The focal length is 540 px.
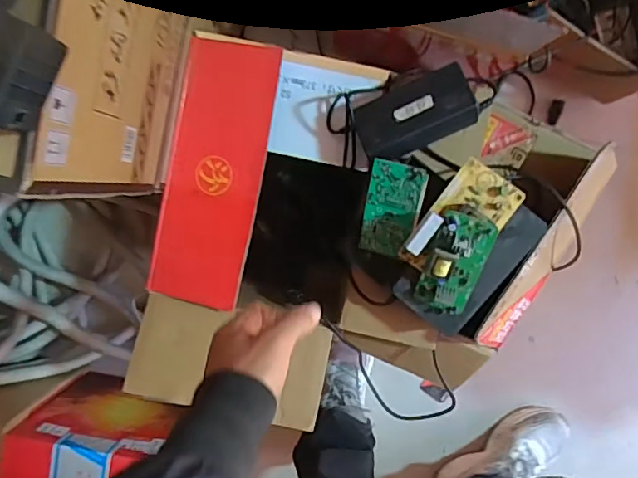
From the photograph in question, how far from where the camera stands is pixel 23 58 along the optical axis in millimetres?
377

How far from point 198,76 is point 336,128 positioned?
0.206 meters

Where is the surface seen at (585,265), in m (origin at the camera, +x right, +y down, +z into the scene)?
(0.510, 0.050, 1.031)

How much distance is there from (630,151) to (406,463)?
738 millimetres

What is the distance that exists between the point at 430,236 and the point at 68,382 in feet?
2.526

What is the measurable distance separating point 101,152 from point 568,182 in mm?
537

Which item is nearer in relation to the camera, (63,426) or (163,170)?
(163,170)

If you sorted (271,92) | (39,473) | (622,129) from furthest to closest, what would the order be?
(622,129), (39,473), (271,92)

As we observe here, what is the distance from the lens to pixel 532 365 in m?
1.051

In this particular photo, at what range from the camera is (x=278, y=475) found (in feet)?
3.642

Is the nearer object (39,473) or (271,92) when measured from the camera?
(271,92)

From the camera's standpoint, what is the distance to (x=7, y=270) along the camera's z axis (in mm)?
1070

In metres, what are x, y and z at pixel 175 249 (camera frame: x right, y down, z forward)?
(-0.206, 0.015, 0.772)

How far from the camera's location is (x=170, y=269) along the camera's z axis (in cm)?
77.4

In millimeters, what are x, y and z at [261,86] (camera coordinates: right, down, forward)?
(-78, -205, 723)

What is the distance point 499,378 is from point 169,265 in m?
0.686

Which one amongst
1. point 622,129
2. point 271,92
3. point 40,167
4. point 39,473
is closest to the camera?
point 40,167

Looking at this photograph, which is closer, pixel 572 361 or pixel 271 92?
pixel 271 92

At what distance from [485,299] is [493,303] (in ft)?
0.042

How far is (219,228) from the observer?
757mm

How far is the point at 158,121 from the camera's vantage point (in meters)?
0.696

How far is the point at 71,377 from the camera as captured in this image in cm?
103.0

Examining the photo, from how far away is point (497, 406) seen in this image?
106.5 cm
